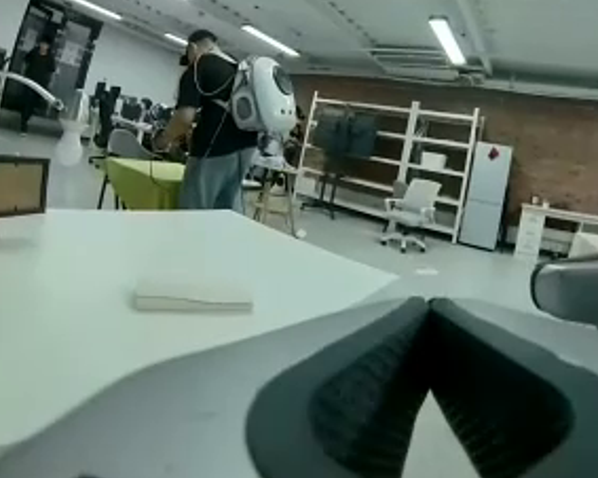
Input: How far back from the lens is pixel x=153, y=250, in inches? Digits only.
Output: 26.2
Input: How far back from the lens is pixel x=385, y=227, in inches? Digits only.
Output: 182.7
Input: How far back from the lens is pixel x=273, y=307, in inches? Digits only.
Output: 21.1
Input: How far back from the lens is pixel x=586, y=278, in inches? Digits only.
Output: 3.8
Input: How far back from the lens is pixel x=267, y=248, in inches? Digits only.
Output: 31.9
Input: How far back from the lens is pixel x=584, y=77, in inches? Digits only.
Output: 114.5
